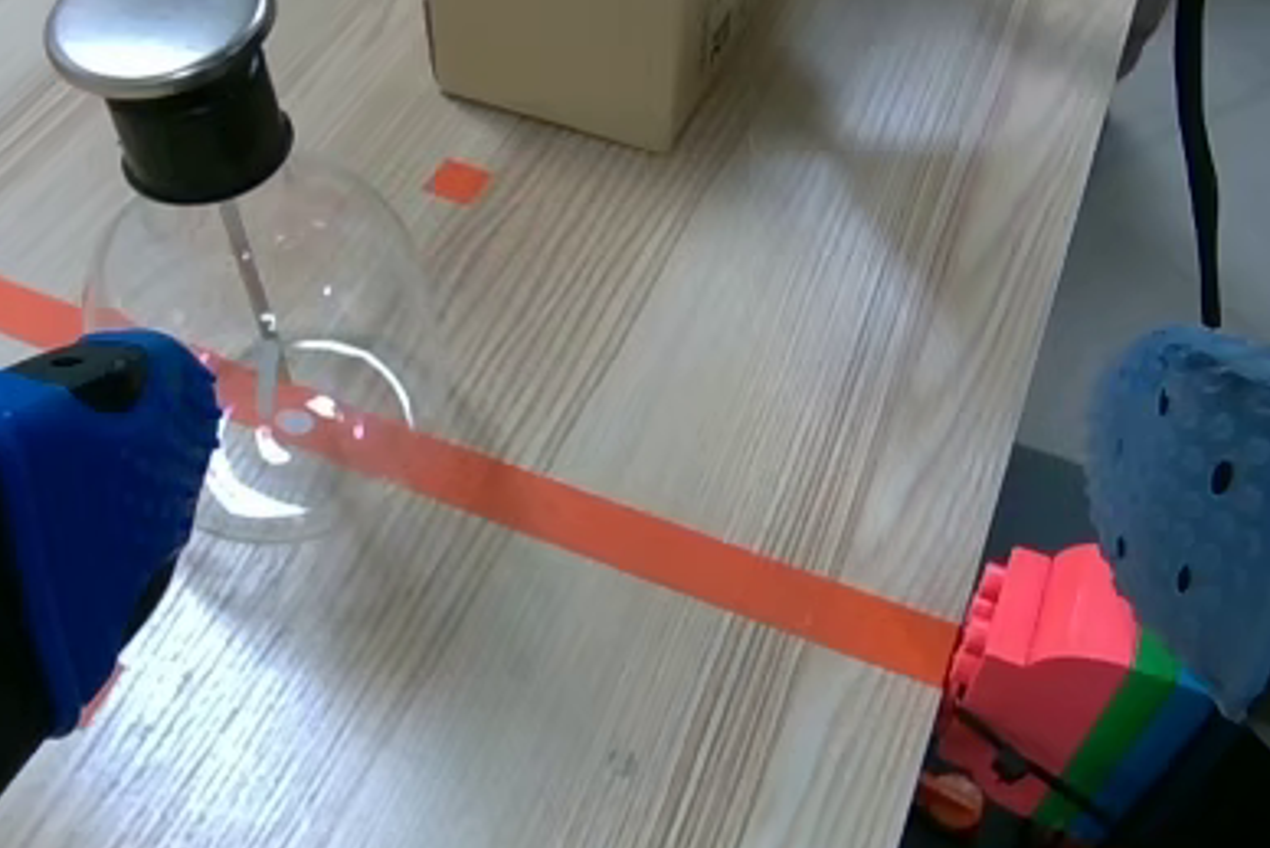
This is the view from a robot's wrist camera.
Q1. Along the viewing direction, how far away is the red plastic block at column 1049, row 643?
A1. That's 12 inches.

